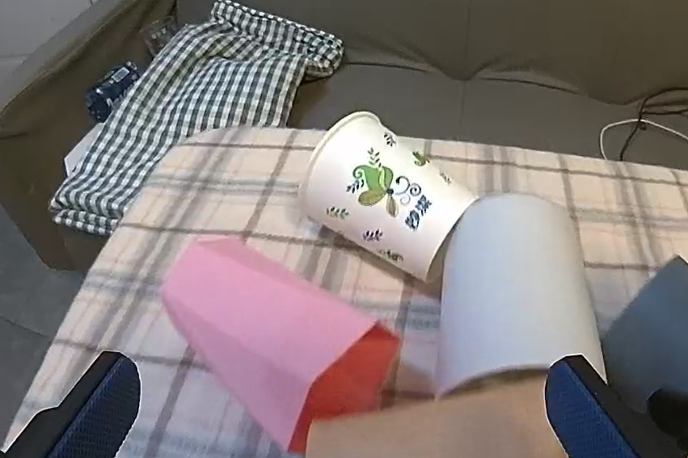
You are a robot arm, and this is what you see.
Operator: How about the white cup at pixel 369,186, does it exceed 3 cm across?
(a) No
(b) Yes
Robot: b
Operator: the depth at the checked cloth at pixel 230,70?
(a) 74.1 cm
(b) 51.6 cm
Robot: a
Operator: Okay, and how long is the white cup at pixel 369,186?
(a) 8.1 cm
(b) 15.6 cm
(c) 30.4 cm
Robot: a
Operator: Give the 3D distance separating the checked cloth at pixel 230,70 and the white cup at pixel 369,186.
(a) 19.6 cm
(b) 33.4 cm
(c) 57.0 cm
Robot: c
